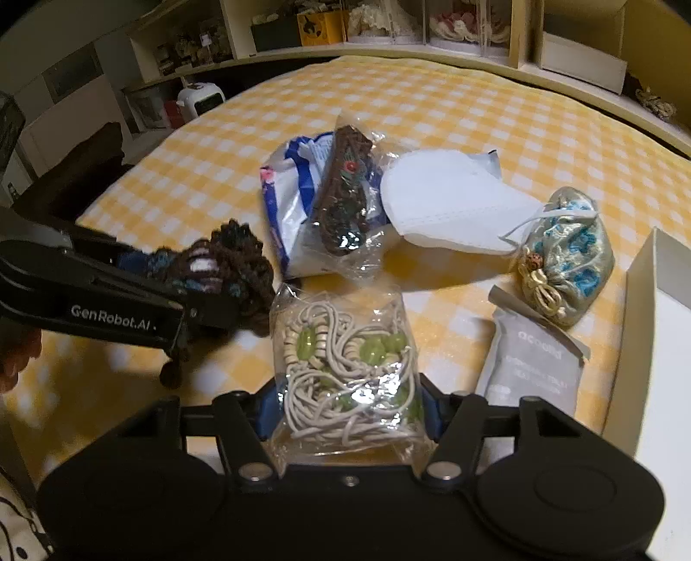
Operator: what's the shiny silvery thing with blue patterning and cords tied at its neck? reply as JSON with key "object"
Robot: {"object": "drawstring pouch"}
Operator: What's the distance to the white appliance at (201, 96) from the camera position? Answer in a sentence.
Robot: The white appliance at (201, 96) sits 603 mm from the camera.
Operator: What's the camera depth reading for the grey sachet at (531, 362)? Answer in a sentence.
Robot: The z-distance from the camera to the grey sachet at (531, 362) is 148 mm.
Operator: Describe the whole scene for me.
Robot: A black gripper is in the foreground with a clear packet of pale cord and green beads between its jaws, and another gripper arm at the left is by a dark braided bundle. Several small packets, a white face mask and a patterned pouch lie on the table, with an open white box at the right. Shelves holding assorted items run along the back.
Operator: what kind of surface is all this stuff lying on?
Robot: It's on a table with a yellow and white checked cloth.
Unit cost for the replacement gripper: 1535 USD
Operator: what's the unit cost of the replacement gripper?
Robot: 1535 USD
